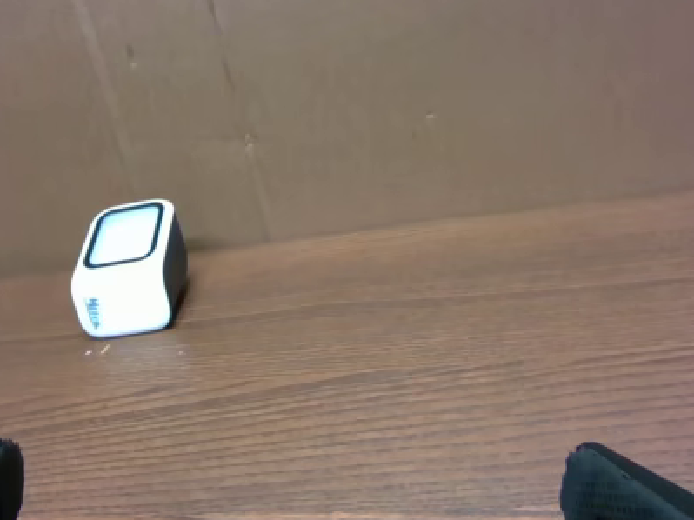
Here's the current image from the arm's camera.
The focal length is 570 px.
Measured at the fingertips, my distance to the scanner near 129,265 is 443 mm.
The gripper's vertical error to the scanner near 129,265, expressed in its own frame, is 144 mm down.
